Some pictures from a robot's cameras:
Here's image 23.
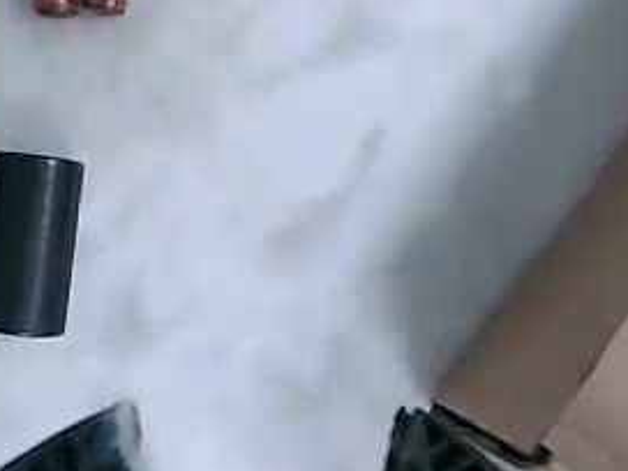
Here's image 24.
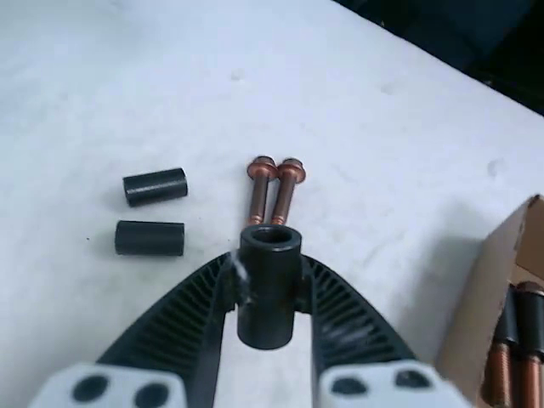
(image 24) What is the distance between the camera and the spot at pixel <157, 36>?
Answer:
Around 352 mm.
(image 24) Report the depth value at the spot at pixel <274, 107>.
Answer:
The depth is 341 mm.
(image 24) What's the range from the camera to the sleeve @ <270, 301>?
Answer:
It's about 124 mm away.
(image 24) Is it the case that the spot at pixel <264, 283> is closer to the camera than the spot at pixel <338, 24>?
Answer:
yes
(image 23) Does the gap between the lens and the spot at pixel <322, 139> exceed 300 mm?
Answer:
no
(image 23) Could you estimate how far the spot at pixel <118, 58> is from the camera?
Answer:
Maybe 217 mm.
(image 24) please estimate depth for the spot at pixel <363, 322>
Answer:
Looks like 98 mm.
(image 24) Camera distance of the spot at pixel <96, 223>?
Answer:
Somewhere near 228 mm.
